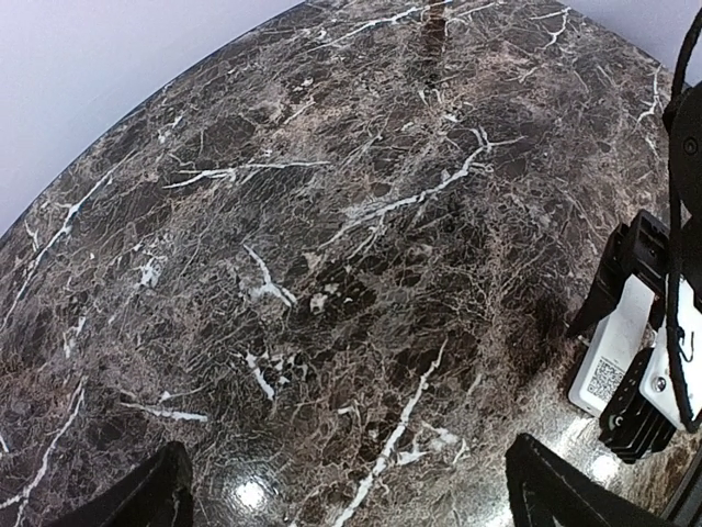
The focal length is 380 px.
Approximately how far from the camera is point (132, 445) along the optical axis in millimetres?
249

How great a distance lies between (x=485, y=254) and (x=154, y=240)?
0.293 meters

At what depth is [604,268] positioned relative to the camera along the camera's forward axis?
0.610ft

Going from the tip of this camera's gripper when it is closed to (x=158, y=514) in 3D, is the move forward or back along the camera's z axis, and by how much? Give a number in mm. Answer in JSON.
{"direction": "back", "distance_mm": 19}

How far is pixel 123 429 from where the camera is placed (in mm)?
254

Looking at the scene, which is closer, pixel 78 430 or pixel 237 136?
pixel 78 430

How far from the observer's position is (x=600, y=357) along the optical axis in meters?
0.218

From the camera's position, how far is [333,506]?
0.220 m

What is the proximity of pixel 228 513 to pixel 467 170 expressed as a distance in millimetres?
340

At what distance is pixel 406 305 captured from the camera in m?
0.274

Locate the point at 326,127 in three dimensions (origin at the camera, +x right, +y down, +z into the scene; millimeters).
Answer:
(-15, -135, 355)

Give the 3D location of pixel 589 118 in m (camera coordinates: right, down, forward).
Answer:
(0.274, -0.162, 0.332)

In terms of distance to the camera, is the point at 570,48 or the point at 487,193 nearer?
the point at 487,193

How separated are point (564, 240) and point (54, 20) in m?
0.583

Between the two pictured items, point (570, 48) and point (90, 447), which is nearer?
point (90, 447)

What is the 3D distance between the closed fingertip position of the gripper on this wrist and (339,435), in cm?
16.1

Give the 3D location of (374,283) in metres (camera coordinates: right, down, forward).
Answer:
(0.025, 0.014, 0.284)

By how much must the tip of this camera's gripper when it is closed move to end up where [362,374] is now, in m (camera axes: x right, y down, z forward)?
(0.012, 0.023, 0.164)

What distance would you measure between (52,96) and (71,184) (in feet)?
0.396

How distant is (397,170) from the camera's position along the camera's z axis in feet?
1.064

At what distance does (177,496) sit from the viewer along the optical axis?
0.081m

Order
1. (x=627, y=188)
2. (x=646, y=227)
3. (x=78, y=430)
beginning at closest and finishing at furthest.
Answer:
(x=646, y=227) → (x=78, y=430) → (x=627, y=188)

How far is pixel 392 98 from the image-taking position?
0.364m

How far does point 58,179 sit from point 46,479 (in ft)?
1.177

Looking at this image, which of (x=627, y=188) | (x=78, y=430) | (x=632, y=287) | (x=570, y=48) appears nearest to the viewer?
(x=632, y=287)

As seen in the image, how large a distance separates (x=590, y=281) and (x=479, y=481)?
0.587 feet

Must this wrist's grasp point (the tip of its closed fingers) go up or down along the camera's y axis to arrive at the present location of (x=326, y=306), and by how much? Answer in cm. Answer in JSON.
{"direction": "up", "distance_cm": 2.3}
